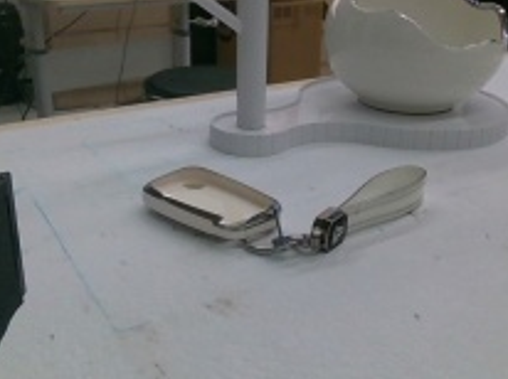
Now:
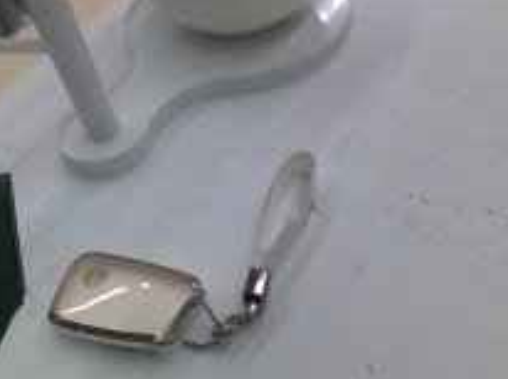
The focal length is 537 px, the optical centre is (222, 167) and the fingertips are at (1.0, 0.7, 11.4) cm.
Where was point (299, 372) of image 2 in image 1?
[341, 294]
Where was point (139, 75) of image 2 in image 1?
[298, 110]
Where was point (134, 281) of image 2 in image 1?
[224, 191]
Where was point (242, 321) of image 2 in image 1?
[303, 243]
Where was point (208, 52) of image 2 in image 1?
[364, 114]
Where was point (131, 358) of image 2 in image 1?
[193, 240]
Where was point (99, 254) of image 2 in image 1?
[205, 170]
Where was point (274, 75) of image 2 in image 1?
[415, 135]
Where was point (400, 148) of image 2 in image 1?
out of view
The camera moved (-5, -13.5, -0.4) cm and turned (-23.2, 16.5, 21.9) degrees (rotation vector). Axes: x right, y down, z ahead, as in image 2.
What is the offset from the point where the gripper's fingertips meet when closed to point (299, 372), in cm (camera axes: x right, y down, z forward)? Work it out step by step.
Same point in image 1: (341, 294)
Lens distortion: small
With the camera's turn undone = (341, 294) rotated by (23.2, -16.5, -21.9) degrees = (182, 54)
Parallax in y = 54 - 372 = -318 px
Pixels from centre = 54 - 167 = -113 px
Depth = (focal length × move down - pixels from centre × move ahead) / parallax = (537 × (-13.5) - (-113) × (-0.4)) / (-318) = (-7249.5 - 45.2) / (-318) = -7294.7 / (-318) = 22.9 cm
Right of the camera = (x - centre x) × depth / focal length = (299 - 222) × 22.9 / 537 = 3.3 cm
Down from the camera = (y - centre y) × depth / focal length = (372 - 167) × 22.9 / 537 = 8.7 cm
Offset = (right, down, depth) - fingertips = (3.3, 8.7, 22.9) - (1.0, 0.7, 11.4) = (2.3, 8.0, 11.5) cm
Between the fingers? no
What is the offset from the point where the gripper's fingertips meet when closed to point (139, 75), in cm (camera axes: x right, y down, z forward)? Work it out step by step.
Same point in image 1: (298, 110)
Lens distortion: small
With the camera's turn undone = (298, 110) rotated by (23.2, -16.5, -21.9) degrees = (66, -129)
Parallax in y = -129 - 75 = -204 px
Pixels from centre = -129 - 167 = -296 px
Depth = (focal length × move down - pixels from centre × move ahead) / parallax = (537 × (-13.5) - (-296) × (-0.4)) / (-204) = (-7249.5 - 118.4) / (-204) = -7367.9 / (-204) = 36.1 cm
Right of the camera = (x - centre x) × depth / focal length = (139 - 222) × 36.1 / 537 = -5.6 cm
Down from the camera = (y - centre y) × depth / focal length = (75 - 167) × 36.1 / 537 = -6.2 cm
Offset = (right, down, depth) - fingertips = (-5.6, -6.2, 36.1) - (1.0, 0.7, 11.4) = (-6.6, -6.9, 24.7) cm
Between the fingers? no
